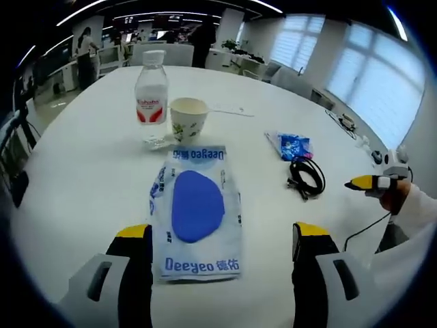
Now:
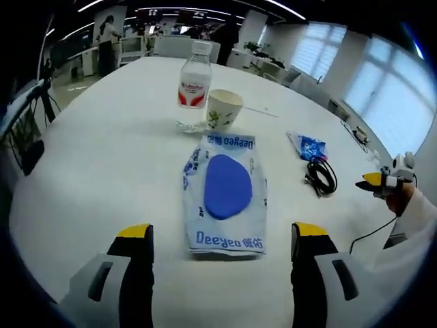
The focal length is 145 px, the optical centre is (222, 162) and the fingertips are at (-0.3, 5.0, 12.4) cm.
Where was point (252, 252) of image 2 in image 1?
[227, 275]
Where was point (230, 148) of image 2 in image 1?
[198, 162]
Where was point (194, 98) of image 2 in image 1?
[153, 113]
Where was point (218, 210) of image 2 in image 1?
[187, 233]
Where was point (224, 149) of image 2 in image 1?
[191, 164]
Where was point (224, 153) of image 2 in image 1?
[191, 168]
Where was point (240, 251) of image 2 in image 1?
[213, 275]
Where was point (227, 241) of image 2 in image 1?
[198, 266]
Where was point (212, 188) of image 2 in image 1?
[179, 210]
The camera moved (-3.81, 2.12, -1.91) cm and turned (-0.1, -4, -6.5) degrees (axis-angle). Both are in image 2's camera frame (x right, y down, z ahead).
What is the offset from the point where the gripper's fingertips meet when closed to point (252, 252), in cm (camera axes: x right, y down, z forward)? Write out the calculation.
In image 1: (227, 275)
Lens distortion: too large to triangulate
Depth ≈ 15.3 cm
Right of the camera ≈ 3.7 cm
Down from the camera ≈ 11.3 cm
Offset = (right, down, depth) - fingertips = (3.7, 11.3, 15.3) - (-0.3, 5.0, 12.4) = (4.0, 6.3, 2.9) cm
Between the fingers? no
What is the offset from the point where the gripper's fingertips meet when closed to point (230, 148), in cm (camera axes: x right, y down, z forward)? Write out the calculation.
In image 1: (198, 162)
Lens distortion: small
With the camera's turn undone = (198, 162) rotated by (0.1, 4, 6.5) degrees = (208, 160)
Shift in x = 208 - 230 = -22 px
Pixels from centre = 208 - 222 = -14 px
Depth = (focal length · move right - pixels from centre · move ahead) / shift = (145 · (-3.81) - (-14) · (-1.91)) / (-22) = (-552.45 - 26.74) / (-22) = -579.19 / (-22) = 26.3 cm
Right of the camera = (x - centre x) · depth / focal length = (230 - 222) · 26.3 / 145 = 1.5 cm
Down from the camera = (y - centre y) · depth / focal length = (148 - 162) · 26.3 / 145 = -2.5 cm
Offset = (right, down, depth) - fingertips = (1.5, -2.5, 26.3) - (-0.3, 5.0, 12.4) = (1.8, -7.5, 13.9) cm
Between the fingers? no
